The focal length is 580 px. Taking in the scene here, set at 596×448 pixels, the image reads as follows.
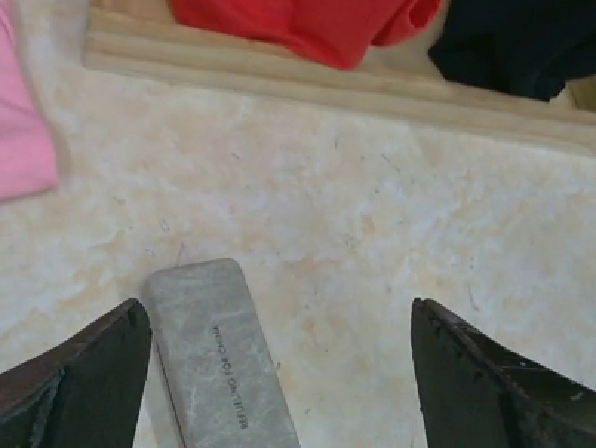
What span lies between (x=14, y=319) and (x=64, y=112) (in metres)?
0.165

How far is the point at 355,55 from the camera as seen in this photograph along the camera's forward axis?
0.477 metres

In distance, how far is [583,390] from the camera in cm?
9.0

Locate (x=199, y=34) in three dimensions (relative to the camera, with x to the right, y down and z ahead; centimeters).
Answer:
(-7.7, -14.7, 45.3)

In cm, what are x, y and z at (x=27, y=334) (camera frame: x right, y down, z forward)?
(-17.0, 6.9, 35.4)

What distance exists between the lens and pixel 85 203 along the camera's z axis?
0.408 metres

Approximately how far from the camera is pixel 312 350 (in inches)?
16.81

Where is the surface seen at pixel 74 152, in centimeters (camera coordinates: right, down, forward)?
(-16.5, -5.3, 42.3)

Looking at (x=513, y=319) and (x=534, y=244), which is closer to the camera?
(x=513, y=319)

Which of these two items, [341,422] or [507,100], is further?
[507,100]

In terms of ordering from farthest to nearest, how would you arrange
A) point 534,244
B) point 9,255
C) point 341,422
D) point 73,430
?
point 534,244 > point 341,422 > point 9,255 > point 73,430

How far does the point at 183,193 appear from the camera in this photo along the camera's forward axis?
0.443 m

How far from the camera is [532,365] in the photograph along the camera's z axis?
0.101 meters

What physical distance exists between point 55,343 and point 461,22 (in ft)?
1.642

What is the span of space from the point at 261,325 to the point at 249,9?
262mm

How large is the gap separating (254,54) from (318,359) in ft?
0.805

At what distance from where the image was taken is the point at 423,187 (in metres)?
0.546

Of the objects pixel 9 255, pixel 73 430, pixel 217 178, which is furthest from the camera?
pixel 217 178

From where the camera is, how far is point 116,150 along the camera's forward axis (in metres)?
0.437

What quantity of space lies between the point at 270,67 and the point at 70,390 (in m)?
0.421

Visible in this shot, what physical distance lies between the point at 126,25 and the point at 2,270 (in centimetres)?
19.9

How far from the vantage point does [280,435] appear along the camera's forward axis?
0.355 m
